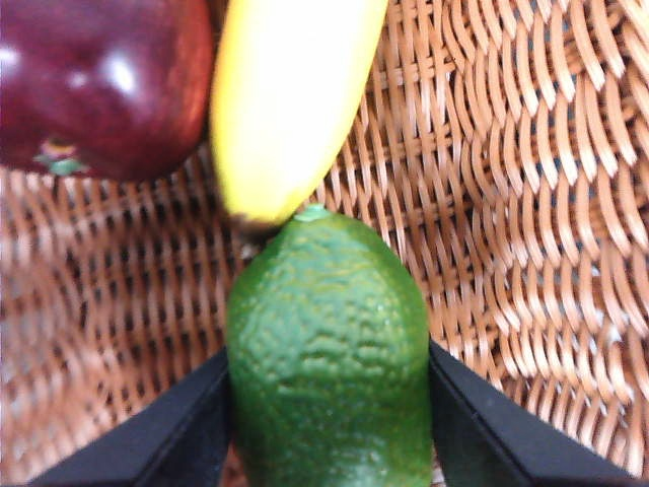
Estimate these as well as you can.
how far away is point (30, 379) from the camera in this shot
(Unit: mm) 133 millimeters
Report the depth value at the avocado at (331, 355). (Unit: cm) 8.7 centimeters
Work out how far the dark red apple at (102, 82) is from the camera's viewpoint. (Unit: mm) 95 millimeters
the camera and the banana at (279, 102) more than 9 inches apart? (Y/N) N
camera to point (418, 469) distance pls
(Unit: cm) 9.5 centimeters
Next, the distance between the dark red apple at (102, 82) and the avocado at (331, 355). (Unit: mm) 72 millimeters
